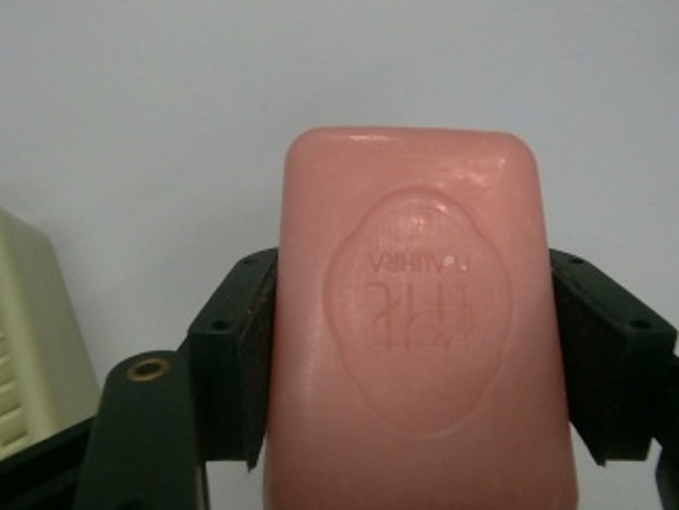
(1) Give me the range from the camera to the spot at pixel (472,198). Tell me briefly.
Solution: Roughly 8.2 cm.
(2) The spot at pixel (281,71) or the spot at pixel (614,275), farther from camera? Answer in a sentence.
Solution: The spot at pixel (281,71) is further away.
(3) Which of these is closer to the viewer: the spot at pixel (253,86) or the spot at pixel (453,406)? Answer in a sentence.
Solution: That's the spot at pixel (453,406).
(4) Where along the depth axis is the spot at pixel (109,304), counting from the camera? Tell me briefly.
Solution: Looks like 18.5 cm.
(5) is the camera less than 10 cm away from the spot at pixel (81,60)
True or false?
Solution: False
